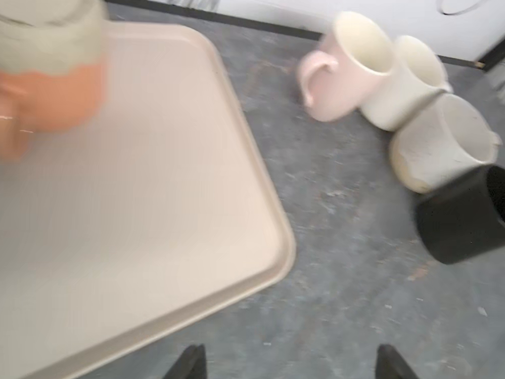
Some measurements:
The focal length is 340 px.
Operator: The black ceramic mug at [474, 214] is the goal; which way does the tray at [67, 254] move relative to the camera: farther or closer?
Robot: Farther.
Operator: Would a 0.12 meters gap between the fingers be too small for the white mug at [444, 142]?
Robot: No.
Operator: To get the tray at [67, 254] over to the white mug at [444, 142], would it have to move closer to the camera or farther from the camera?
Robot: Farther.
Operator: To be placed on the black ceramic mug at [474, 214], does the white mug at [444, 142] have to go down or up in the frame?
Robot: Down.
